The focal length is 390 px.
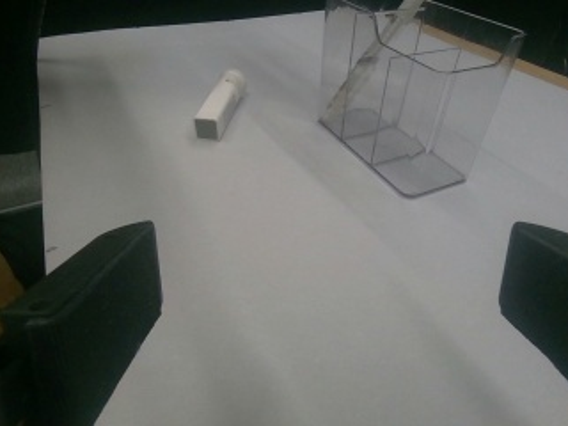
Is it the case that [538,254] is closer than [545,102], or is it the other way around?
[538,254]

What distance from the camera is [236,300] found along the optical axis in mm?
194

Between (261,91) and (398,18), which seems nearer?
(398,18)

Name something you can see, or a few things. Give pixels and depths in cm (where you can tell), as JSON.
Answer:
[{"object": "clear plastic organiser", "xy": [418, 91]}, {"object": "short white marker", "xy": [219, 105], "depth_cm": 31.6}]

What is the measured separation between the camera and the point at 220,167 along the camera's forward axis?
0.283 metres

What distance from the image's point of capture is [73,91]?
0.371 metres

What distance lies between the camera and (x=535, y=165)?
0.974ft

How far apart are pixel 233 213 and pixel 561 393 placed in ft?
0.615

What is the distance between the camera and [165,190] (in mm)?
260

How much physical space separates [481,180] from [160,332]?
0.241 meters

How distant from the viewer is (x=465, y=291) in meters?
0.202

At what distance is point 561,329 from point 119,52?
0.500m

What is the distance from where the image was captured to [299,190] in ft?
0.869

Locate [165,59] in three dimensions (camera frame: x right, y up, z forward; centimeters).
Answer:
(-13.5, 17.5, 44.1)

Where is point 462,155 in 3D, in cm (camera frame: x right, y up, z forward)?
(12.0, 3.9, 25.8)

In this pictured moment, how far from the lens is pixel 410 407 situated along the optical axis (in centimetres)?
15.6

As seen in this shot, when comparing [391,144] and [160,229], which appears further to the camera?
[391,144]

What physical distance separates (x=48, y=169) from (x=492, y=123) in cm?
37.0
